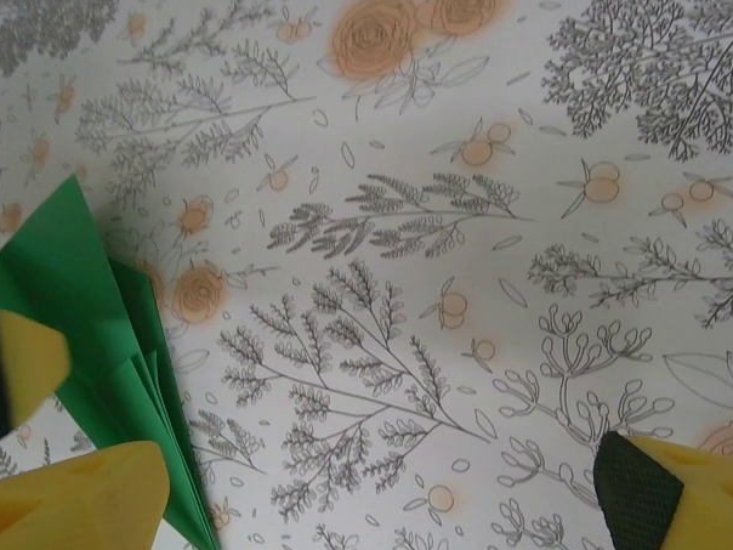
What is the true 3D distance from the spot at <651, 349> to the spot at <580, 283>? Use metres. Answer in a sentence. It's about 0.030 m.
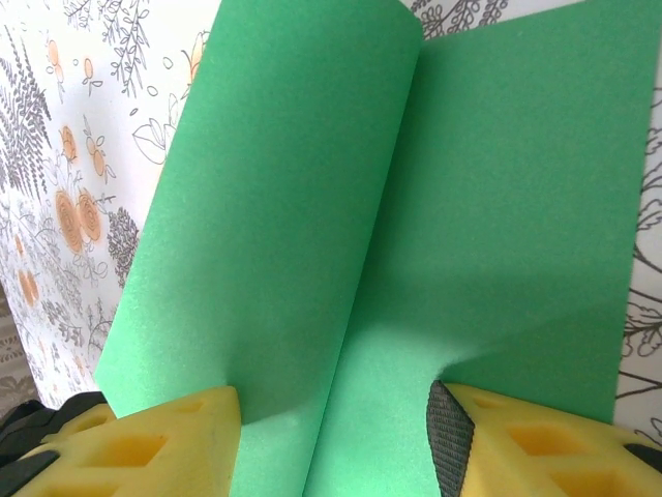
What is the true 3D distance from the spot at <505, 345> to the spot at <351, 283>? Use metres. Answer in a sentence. It's about 0.033 m.
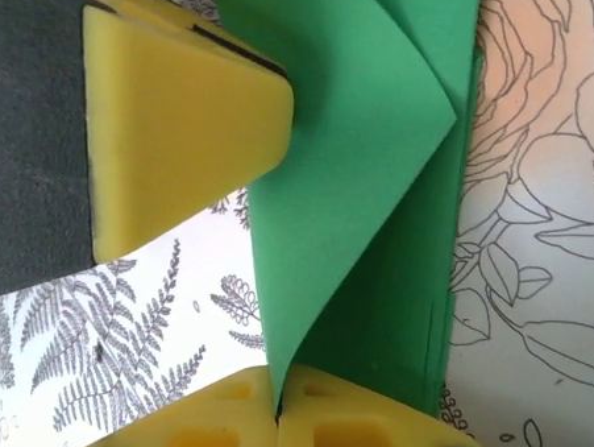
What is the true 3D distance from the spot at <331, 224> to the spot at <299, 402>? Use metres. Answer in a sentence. It's about 0.033 m.
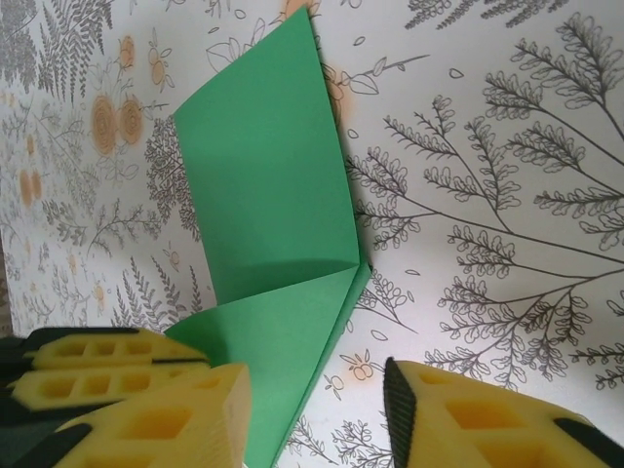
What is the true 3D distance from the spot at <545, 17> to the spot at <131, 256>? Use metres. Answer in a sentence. It's about 0.252 m.
